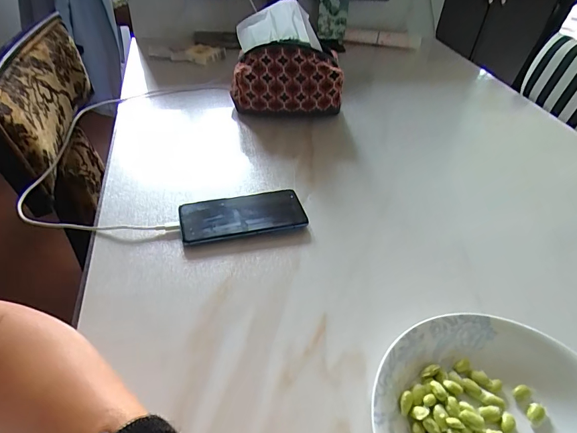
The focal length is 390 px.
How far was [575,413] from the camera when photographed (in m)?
0.30

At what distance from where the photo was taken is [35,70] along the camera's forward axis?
0.67 metres

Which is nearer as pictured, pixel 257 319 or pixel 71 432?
pixel 71 432

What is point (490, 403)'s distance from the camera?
0.31 meters

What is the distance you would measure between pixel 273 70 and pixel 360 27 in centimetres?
53.5

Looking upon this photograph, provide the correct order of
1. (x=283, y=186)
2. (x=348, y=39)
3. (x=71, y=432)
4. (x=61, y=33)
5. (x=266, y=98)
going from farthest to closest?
(x=348, y=39) > (x=61, y=33) > (x=266, y=98) > (x=283, y=186) > (x=71, y=432)

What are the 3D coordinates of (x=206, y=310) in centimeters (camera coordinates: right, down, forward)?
(-7.8, 9.0, 37.3)

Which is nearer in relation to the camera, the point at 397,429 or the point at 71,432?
the point at 71,432

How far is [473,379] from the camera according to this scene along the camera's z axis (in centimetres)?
32.0

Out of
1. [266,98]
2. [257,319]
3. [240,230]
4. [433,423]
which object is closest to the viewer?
[433,423]

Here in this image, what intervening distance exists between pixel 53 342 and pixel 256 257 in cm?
20.7

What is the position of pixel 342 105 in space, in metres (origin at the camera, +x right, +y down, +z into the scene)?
(0.098, -0.203, 0.713)

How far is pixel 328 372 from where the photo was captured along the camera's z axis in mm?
336

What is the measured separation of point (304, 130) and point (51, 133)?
434 millimetres

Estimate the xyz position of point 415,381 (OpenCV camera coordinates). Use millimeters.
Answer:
(102, 133, 314)

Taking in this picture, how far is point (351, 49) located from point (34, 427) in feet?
3.49

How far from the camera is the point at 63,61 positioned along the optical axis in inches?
30.39

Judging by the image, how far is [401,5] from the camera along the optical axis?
42.34 inches

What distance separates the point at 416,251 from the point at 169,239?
28.4 cm

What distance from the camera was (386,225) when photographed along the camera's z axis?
0.48m

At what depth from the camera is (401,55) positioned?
109.0 cm

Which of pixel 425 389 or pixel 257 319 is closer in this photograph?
pixel 425 389

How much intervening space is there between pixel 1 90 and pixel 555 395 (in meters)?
0.75
